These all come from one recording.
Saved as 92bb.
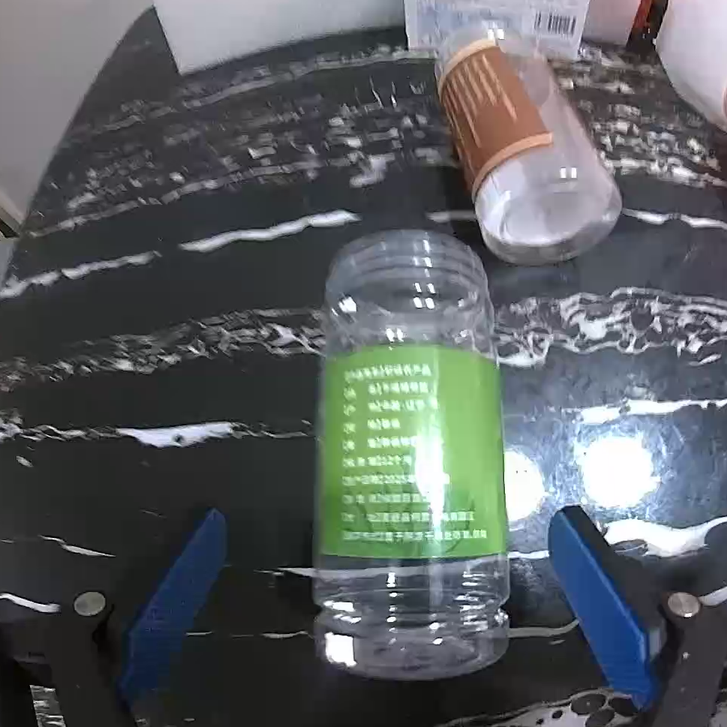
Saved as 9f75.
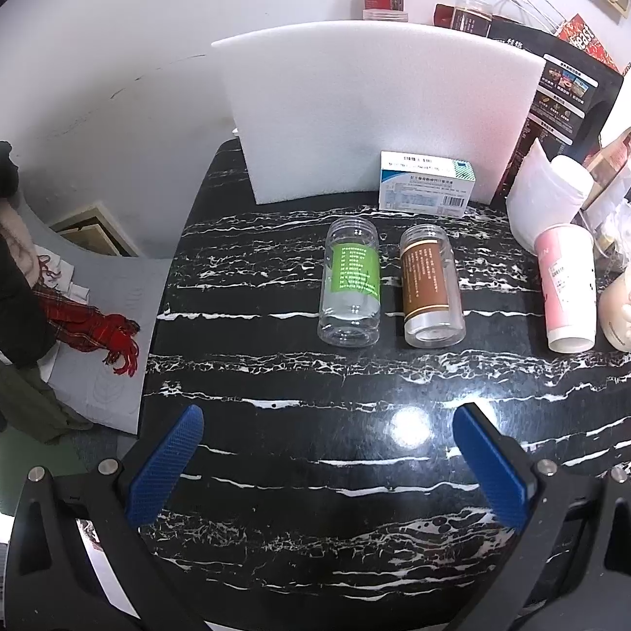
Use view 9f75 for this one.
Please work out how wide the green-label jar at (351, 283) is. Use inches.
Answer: 2.2 in.
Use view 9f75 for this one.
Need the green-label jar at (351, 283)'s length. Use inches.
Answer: 5.5 in.
